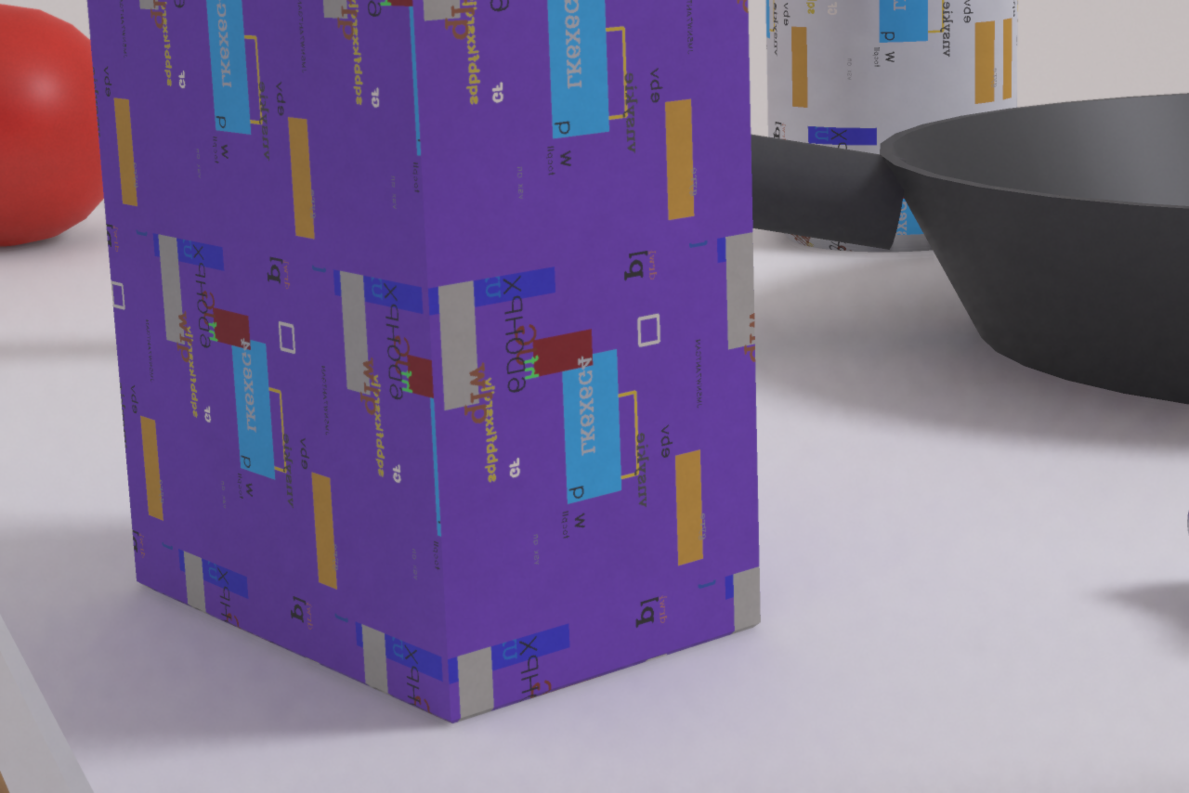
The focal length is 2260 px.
Seen from the camera, which is farther off, point <611, 625> or point <50, 19>?
1: point <611, 625>
2: point <50, 19>

2

Camera-wise, point <680, 612> or point <87, 101>, which is closer?
1: point <87, 101>
2: point <680, 612>

2

Report the depth value at point <563, 29>.
1: 0.605 metres
2: 0.301 metres
3: 1.214 metres

2

